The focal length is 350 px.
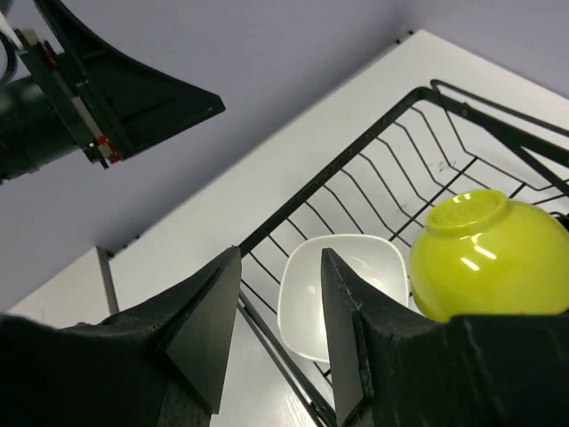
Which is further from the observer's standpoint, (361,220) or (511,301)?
(361,220)

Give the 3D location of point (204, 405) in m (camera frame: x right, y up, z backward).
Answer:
(-0.023, -0.051, -0.091)

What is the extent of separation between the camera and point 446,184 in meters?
0.454

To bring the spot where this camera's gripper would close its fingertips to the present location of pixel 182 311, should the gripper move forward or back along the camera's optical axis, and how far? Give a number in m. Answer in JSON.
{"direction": "back", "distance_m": 0.068}

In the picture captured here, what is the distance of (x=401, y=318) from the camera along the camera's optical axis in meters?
0.076

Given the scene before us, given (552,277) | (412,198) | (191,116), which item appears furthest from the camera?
(412,198)

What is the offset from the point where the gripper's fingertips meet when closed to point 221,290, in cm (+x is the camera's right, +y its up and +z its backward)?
(-1.7, -0.7, 3.7)

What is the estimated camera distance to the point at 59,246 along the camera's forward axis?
611mm

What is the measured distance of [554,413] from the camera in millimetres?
29

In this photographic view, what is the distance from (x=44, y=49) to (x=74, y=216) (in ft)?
1.501

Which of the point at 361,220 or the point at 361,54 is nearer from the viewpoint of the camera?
the point at 361,220

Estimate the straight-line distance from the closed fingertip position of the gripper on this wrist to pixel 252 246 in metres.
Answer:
0.187

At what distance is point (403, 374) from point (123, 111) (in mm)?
233

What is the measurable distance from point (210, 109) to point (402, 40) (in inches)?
21.06

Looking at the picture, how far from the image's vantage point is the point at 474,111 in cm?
31.2

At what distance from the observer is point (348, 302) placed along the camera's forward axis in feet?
0.289

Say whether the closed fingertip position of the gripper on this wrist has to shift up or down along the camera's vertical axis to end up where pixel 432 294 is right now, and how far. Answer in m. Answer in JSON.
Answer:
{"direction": "down", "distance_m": 0.038}

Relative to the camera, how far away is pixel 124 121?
0.227 metres

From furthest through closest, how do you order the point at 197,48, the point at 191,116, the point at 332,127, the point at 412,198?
the point at 332,127
the point at 197,48
the point at 412,198
the point at 191,116

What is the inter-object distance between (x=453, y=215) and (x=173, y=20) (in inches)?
17.40

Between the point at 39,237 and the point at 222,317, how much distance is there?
2.025ft

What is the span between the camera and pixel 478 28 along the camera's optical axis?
1.620 ft

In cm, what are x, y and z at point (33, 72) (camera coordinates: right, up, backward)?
(-15.0, 8.0, -20.0)

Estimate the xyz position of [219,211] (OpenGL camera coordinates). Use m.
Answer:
(-0.121, 0.001, -0.582)

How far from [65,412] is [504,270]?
0.222 m

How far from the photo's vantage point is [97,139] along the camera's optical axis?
22.0 centimetres
